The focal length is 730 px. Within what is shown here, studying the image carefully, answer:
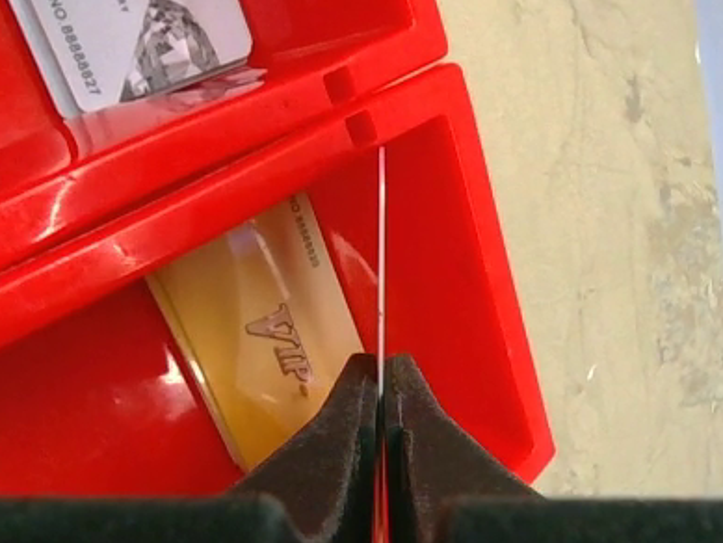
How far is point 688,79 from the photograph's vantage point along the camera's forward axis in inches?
15.12

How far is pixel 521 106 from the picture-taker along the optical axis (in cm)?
30.5

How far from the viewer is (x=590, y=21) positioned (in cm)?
32.8

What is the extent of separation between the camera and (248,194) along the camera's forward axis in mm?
140

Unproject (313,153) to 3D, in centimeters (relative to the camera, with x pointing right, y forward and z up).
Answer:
(-1.0, 14.9, 2.4)

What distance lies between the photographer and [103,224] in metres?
0.127

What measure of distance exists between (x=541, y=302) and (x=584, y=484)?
105 mm

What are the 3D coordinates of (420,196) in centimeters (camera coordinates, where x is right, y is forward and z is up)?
(1.5, 19.0, 1.9)

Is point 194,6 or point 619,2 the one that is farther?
point 619,2

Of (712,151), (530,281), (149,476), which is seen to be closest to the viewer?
(149,476)

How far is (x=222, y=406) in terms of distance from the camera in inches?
8.64

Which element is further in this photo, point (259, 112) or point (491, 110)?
point (491, 110)

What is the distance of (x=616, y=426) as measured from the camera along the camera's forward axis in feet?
1.227

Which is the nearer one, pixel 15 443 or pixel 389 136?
pixel 389 136

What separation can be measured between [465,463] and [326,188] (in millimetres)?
144

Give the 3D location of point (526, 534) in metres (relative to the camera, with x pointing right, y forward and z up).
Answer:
(0.008, 0.033, -0.012)

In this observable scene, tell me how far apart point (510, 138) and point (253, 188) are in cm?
18.6

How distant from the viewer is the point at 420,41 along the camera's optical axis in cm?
16.6

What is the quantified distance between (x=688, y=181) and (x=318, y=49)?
11.06 inches

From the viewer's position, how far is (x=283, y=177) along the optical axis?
14.5 centimetres

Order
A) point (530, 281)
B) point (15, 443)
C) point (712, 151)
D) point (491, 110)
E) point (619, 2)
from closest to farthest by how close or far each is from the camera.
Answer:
point (15, 443)
point (491, 110)
point (530, 281)
point (619, 2)
point (712, 151)

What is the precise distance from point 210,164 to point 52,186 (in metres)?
0.029

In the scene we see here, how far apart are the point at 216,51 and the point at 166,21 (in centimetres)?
1.6
